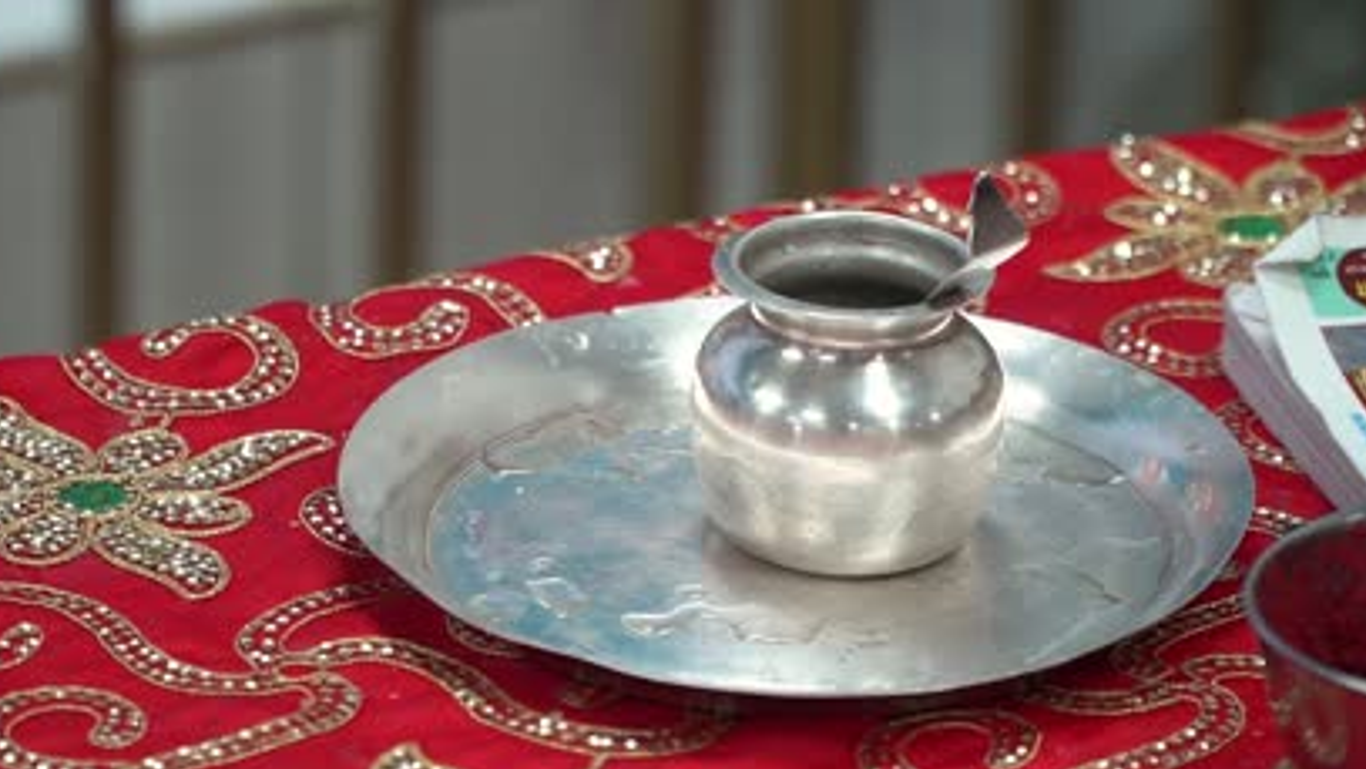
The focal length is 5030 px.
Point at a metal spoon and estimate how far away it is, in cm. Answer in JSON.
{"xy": [981, 246], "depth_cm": 147.7}
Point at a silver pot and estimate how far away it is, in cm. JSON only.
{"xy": [847, 397], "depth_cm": 146.7}
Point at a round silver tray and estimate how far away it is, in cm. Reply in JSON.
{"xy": [689, 609], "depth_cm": 148.3}
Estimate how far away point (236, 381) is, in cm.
166.0
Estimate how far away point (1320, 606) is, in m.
1.427
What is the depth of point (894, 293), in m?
1.509
